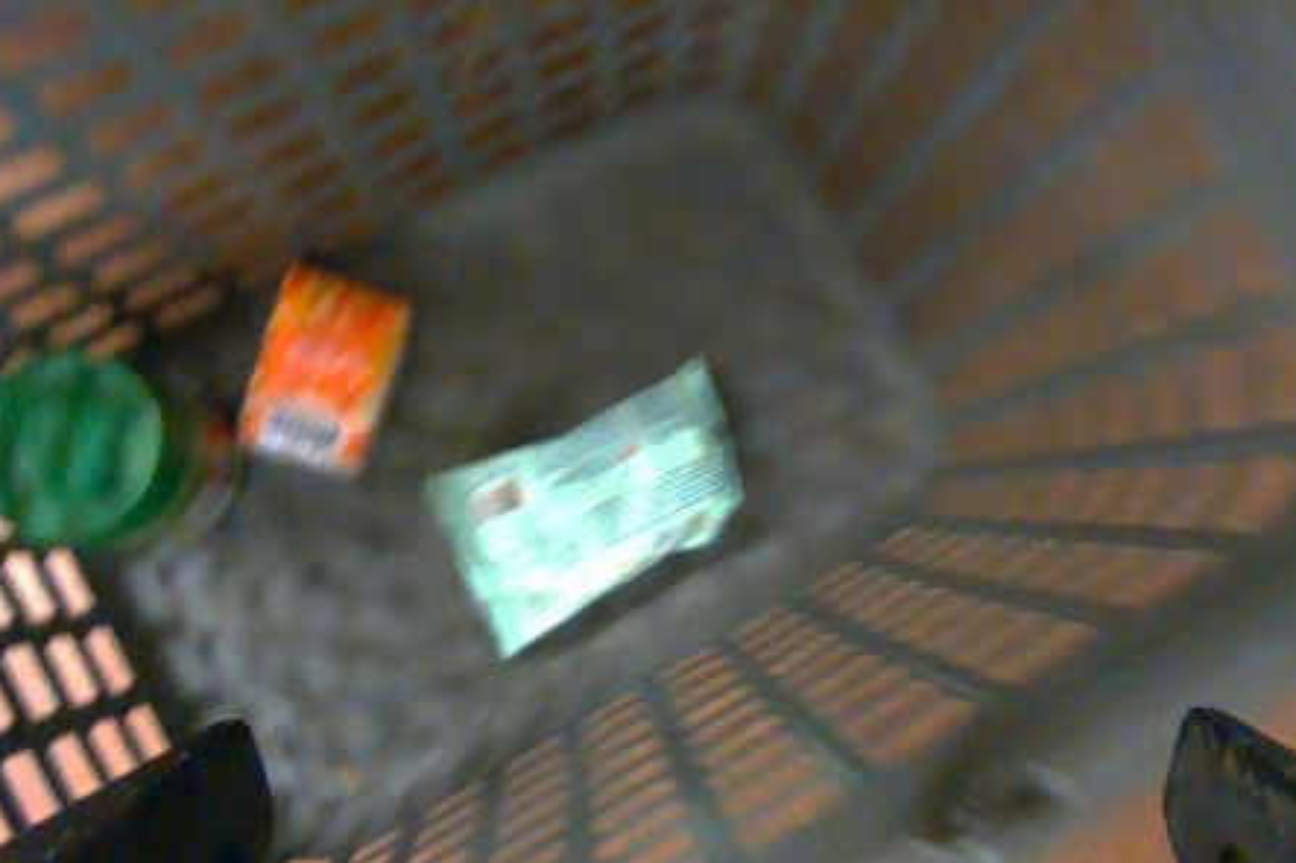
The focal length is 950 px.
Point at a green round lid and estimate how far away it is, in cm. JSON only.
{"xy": [68, 463], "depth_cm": 32.5}
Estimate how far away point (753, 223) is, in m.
0.450
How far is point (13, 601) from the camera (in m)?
0.341
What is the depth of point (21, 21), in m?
0.233
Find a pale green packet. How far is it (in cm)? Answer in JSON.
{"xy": [569, 510], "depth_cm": 39.7}
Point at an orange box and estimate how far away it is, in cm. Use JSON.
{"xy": [343, 320], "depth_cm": 39.6}
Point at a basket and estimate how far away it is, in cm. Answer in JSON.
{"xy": [999, 124], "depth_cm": 30.9}
